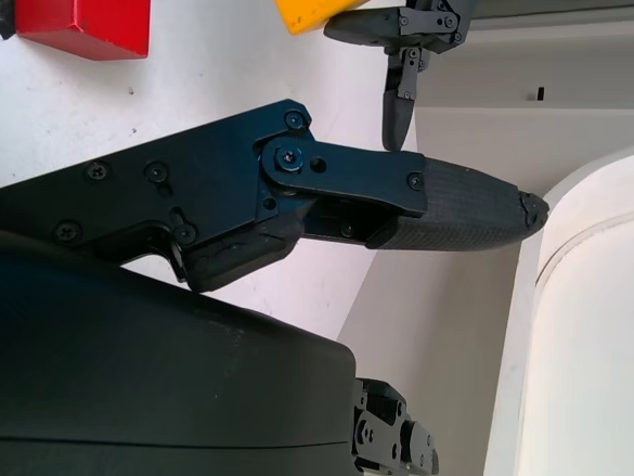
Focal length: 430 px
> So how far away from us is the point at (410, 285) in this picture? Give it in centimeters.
112.6 cm
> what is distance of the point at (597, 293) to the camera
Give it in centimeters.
112.8 cm
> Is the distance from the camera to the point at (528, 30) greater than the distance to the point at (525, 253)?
yes
